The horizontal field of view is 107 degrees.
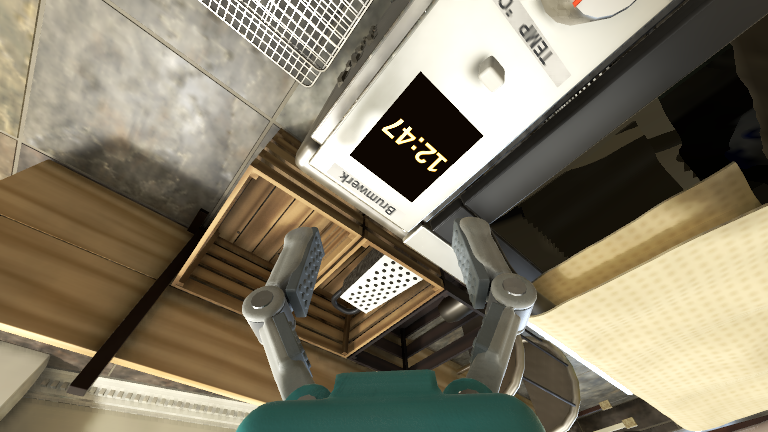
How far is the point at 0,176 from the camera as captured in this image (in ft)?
2.191

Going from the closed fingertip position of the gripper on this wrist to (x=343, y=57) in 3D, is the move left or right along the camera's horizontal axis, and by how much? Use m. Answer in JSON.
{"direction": "left", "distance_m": 0.078}

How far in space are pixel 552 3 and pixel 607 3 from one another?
0.020m

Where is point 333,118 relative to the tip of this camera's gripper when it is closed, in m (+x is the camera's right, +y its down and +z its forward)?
(-0.030, -0.068, 0.046)

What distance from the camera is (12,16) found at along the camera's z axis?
497 mm

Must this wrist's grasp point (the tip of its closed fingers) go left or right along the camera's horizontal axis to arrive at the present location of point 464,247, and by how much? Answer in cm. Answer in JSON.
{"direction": "right", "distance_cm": 2.8}

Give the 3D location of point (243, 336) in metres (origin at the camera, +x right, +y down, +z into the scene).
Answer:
(-0.331, 0.284, 0.679)

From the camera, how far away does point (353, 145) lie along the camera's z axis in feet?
0.556

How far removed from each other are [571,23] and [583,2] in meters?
0.016

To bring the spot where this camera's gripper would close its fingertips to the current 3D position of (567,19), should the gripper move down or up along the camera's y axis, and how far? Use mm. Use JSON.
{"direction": "up", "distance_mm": 98}

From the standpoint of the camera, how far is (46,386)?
1.129 m

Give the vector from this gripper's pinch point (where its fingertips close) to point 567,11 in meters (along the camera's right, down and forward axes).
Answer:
(0.076, -0.098, 0.002)

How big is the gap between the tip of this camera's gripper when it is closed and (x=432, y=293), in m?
0.572

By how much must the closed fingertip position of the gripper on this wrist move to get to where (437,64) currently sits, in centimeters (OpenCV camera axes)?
(2.6, -8.8, 2.6)

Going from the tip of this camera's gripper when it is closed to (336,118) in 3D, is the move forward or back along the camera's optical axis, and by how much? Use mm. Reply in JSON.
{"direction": "forward", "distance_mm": 46}

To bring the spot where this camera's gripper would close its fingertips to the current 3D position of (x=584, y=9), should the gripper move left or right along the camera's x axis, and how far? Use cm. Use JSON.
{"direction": "right", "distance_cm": 8.1}

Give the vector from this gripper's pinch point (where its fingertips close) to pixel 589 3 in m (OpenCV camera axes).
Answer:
(0.082, -0.098, -0.003)

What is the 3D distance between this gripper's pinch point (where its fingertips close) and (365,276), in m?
0.556

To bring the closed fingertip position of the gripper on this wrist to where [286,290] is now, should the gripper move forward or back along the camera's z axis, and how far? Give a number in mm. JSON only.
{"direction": "back", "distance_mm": 26}
